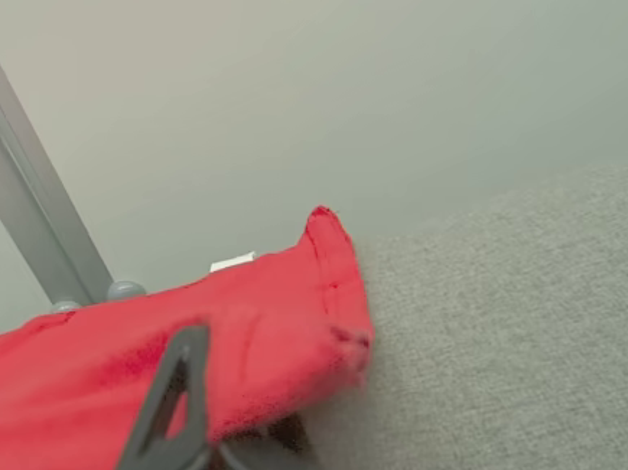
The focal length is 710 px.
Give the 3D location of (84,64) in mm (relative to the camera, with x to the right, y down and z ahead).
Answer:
(-192, -144, 591)

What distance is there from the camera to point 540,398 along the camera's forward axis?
0.767 feet

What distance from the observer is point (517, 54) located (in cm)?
62.7

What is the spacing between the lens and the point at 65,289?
0.689 metres

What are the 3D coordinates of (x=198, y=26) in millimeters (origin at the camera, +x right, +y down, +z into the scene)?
(-93, -169, 587)

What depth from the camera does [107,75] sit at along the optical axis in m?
0.598

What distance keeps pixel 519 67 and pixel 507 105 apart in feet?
0.108

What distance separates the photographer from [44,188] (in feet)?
2.093

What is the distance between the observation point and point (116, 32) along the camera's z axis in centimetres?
58.2

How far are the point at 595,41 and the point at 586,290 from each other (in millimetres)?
415

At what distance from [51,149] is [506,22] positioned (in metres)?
0.395

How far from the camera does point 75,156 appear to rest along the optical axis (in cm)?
62.6

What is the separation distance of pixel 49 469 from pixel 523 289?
207 millimetres

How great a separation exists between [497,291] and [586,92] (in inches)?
16.34

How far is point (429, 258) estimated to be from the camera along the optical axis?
0.333 m

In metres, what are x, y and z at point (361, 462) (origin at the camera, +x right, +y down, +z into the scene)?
(0.015, 0.073, 0.228)

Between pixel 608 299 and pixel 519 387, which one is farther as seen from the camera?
pixel 608 299

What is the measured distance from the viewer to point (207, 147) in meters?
0.637

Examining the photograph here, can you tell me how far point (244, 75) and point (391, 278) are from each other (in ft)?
1.112
